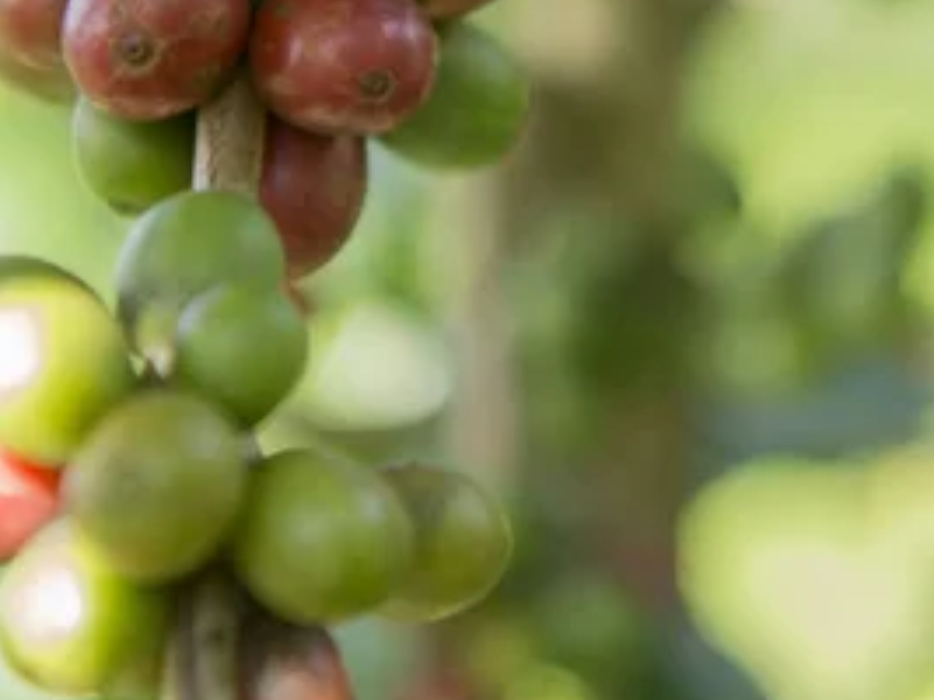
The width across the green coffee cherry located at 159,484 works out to 0.013 meters.
